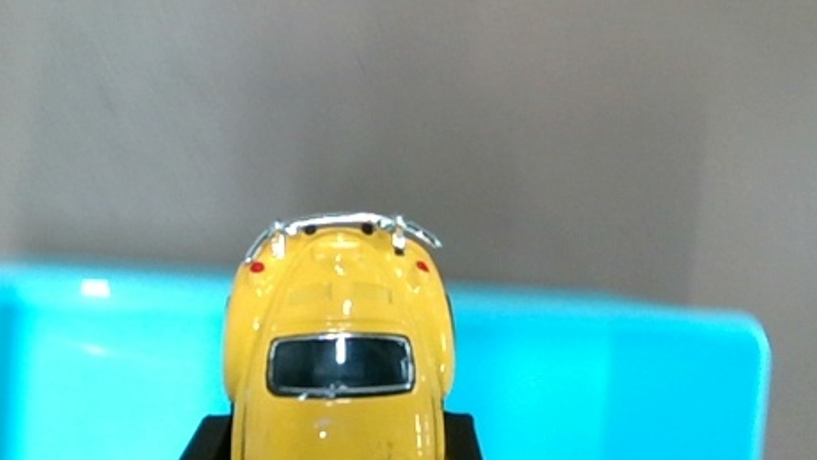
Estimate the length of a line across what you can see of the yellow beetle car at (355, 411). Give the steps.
Real size ≈ 3.9 cm
Edge pixels: (233, 411), (441, 411)
Apparent size = 441 - 233 = 208 px
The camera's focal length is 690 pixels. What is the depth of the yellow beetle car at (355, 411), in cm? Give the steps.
Depth = focal length * real size / apparent size = 690 * 3.9 / 208 = 12.9 cm
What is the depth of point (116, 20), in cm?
31.1
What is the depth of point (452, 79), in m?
0.34
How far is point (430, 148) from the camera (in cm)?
34.1
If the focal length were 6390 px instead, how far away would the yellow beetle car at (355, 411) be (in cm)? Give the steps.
Depth = focal length * real size / apparent size = 6390 * 3.9 / 208 = 119.8 cm
